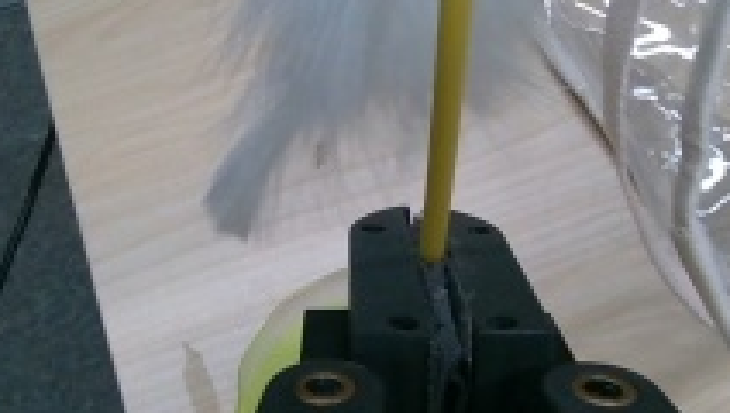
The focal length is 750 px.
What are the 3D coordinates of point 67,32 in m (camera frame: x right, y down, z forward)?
(-0.151, -0.088, 0.380)

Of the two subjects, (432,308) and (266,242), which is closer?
(432,308)

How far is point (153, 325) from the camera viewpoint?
0.307 metres

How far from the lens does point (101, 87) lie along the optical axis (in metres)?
0.363

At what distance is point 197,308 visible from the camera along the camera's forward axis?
0.310 metres

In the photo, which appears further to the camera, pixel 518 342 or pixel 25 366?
pixel 25 366

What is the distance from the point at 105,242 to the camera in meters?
0.325

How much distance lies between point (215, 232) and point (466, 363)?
25.0 centimetres

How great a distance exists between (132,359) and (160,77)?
5.53 inches

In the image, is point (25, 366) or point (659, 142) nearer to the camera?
point (659, 142)

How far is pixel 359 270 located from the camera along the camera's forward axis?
0.333 feet

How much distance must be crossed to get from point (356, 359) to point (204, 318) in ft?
0.769

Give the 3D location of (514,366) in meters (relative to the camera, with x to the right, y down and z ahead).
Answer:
(0.017, 0.018, 0.083)

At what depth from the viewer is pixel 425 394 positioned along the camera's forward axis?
0.085 m

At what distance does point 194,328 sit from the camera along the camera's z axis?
306 mm

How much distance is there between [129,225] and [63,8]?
13.5 cm

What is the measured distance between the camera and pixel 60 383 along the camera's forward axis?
941 mm

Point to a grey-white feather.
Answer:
(356, 12)
